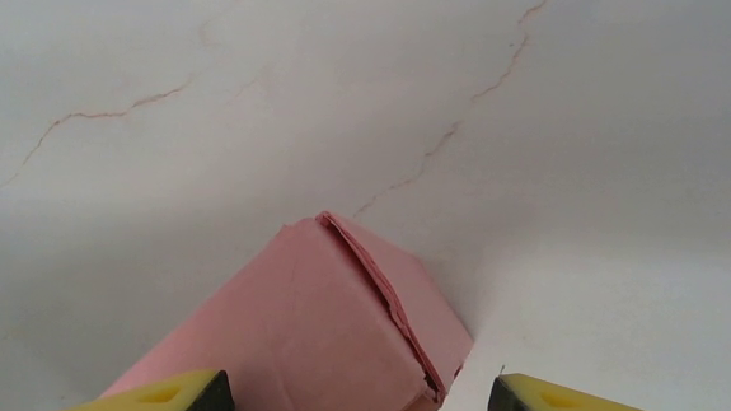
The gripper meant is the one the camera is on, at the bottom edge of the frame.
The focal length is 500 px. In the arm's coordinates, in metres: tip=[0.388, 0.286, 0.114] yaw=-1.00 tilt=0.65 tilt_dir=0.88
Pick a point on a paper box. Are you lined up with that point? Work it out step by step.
Paper box: pixel (317, 359)
Where the gripper would land, going straight down: (362, 396)
Offset right in the picture ≈ -0.010 m
Offset up in the picture ≈ 0.006 m
Picture right, in the arm's axes = (cos(yaw), sin(yaw)) = (cos(-1.00), sin(-1.00)) = (0.540, -0.841)
Picture up, in the arm's axes = (-sin(yaw), cos(yaw)) = (0.841, 0.540)
Move = offset right · picture right + offset up · picture up = -0.010 · (0.540, -0.841) + 0.006 · (0.841, 0.540) = (0.000, 0.012) m
Goal = tip + move = (0.388, 0.286) + (0.000, 0.012) = (0.388, 0.298) m
Length of the move = √(0.000² + 0.012²) = 0.012 m
Lined up (within 0.02 m)? 0.012 < 0.02, so yes
